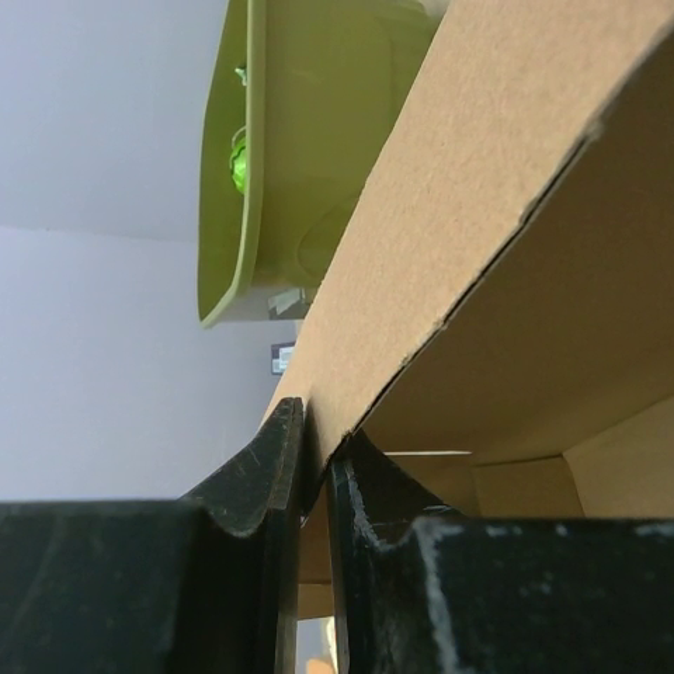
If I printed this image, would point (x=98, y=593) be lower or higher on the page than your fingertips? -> lower
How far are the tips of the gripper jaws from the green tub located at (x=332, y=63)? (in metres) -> 0.321
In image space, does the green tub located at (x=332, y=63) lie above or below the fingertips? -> above
